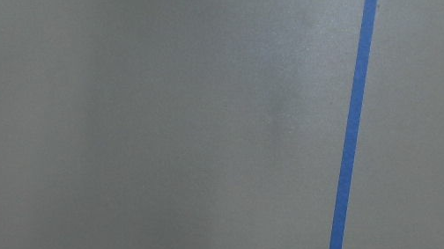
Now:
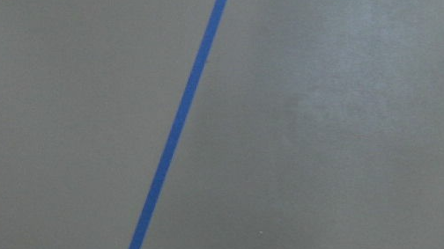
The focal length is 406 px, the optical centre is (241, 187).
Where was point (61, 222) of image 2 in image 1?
[255, 200]
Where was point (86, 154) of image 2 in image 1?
[269, 123]
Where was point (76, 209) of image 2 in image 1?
[269, 184]
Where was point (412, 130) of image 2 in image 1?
out of view
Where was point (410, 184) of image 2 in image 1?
out of view
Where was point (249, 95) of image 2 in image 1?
[434, 37]
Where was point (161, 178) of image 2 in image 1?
[357, 137]
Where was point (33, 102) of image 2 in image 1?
[195, 74]
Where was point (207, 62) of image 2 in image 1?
[383, 7]
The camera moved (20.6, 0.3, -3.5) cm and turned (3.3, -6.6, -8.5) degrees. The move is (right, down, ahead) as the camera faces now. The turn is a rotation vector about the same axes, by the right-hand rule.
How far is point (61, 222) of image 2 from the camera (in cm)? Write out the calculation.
Same point in image 1: (255, 200)
Lens distortion: small
Without the rotation = (255, 200) rotated by (-3.3, 6.6, 8.5) degrees = (298, 229)
Parallax in x = 298 - 61 = 237 px
Pixels from centre = 298 - 241 = 57 px
Depth = (focal length · move right - pixels from centre · move ahead) / parallax = (406 · 20.6 - 57 · (-3.5)) / 237 = (8363.6 - (-199.5)) / 237 = 8563.1 / 237 = 36.1 cm
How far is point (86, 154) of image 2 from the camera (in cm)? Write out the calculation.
Same point in image 1: (269, 123)
Lens distortion: small
Without the rotation = (269, 123) rotated by (-3.3, 6.6, 8.5) degrees = (324, 154)
Parallax in x = 324 - 86 = 238 px
Pixels from centre = 324 - 241 = 83 px
Depth = (focal length · move right - pixels from centre · move ahead) / parallax = (406 · 20.6 - 83 · (-3.5)) / 238 = (8363.6 - (-290.5)) / 238 = 8654.1 / 238 = 36.4 cm
